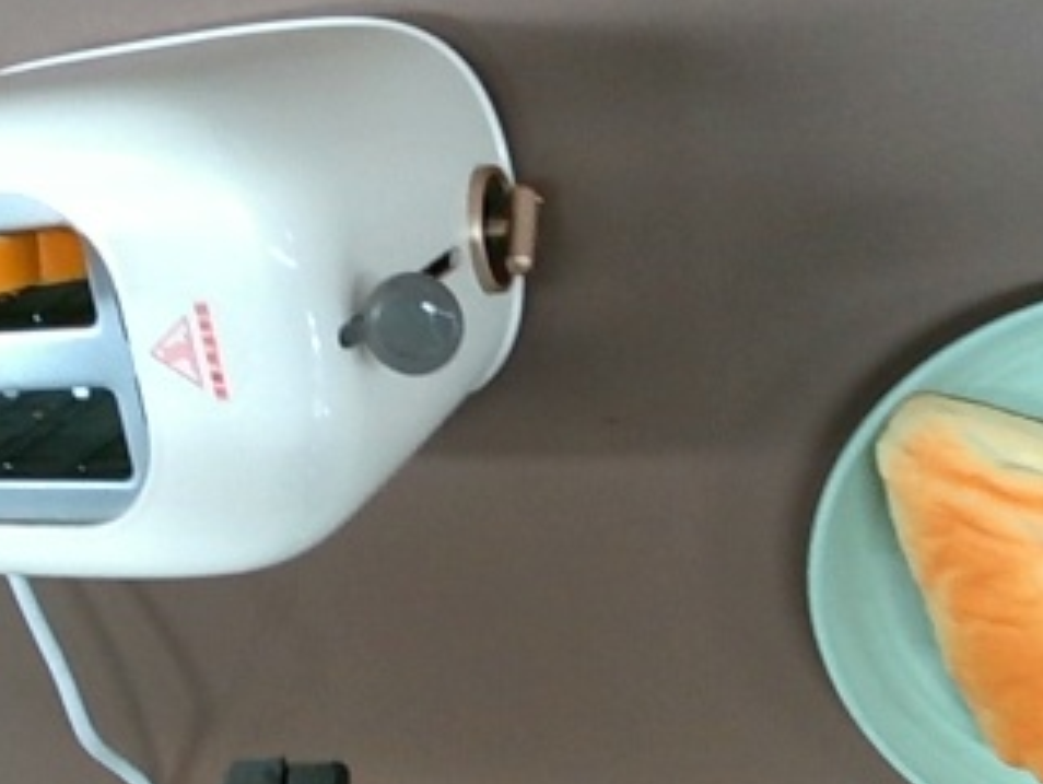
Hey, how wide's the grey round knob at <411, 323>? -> The real-world width of the grey round knob at <411, 323> is close to 2.2 cm.
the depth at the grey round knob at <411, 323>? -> The depth of the grey round knob at <411, 323> is 28.9 cm.
